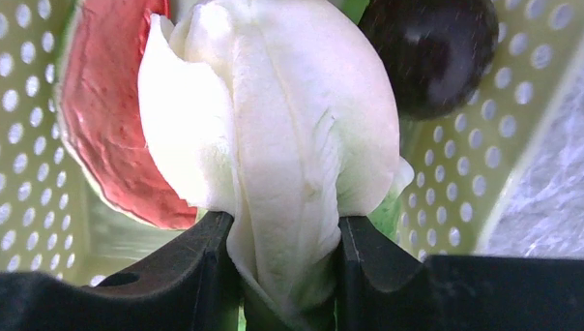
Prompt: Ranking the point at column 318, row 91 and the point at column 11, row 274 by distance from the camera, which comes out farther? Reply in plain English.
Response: Between the point at column 318, row 91 and the point at column 11, row 274, the one lying at greater depth is the point at column 318, row 91.

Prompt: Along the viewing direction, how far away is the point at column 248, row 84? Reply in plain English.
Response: The camera is separated from the point at column 248, row 84 by 9.3 cm.

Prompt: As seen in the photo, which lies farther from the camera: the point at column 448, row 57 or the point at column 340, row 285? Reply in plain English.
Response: Comparing the point at column 448, row 57 with the point at column 340, row 285, the object at greater depth is the point at column 448, row 57.

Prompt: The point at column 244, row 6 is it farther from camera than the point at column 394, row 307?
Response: Yes.

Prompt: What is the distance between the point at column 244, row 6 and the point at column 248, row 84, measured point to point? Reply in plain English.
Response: The distance from the point at column 244, row 6 to the point at column 248, row 84 is 1.9 cm.

